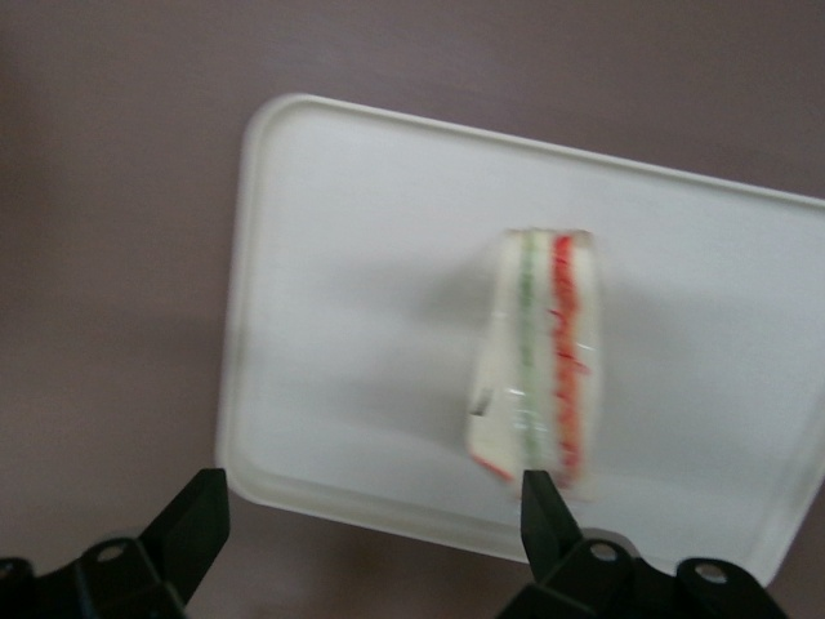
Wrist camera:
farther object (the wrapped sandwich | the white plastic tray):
the white plastic tray
